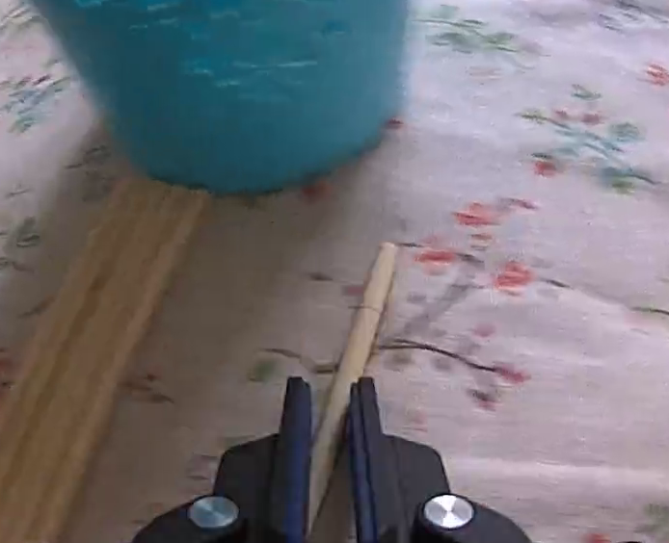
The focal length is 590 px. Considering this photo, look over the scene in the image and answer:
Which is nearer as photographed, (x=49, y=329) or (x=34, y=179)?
(x=49, y=329)

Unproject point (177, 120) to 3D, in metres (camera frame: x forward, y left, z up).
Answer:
(0.139, 0.038, 0.037)

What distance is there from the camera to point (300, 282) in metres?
0.15

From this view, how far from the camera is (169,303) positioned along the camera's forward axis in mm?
149

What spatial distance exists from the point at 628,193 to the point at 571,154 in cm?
2.1

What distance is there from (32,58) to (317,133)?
0.484ft

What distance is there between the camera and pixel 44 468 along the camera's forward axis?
0.13 metres

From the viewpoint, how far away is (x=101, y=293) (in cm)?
15.2

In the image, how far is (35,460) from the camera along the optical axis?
127 millimetres

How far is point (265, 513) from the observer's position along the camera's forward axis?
0.08m

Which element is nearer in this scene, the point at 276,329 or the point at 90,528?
the point at 90,528

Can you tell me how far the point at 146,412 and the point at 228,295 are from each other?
36 millimetres

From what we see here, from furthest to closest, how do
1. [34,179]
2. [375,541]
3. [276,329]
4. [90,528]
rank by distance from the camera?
[34,179] > [276,329] > [90,528] > [375,541]

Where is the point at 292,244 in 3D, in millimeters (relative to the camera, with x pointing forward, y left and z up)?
(155, 11, 7)

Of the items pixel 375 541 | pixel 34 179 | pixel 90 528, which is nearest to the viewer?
pixel 375 541

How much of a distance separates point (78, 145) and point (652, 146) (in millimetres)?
185

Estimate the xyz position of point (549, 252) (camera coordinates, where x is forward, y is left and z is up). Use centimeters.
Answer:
(14.5, -5.5, 0.5)

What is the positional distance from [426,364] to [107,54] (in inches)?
3.99

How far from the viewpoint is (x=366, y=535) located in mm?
79

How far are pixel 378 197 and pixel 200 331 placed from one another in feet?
0.19

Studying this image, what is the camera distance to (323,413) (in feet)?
0.43

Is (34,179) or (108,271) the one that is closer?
(108,271)

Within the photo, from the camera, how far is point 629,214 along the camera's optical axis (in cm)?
14.9
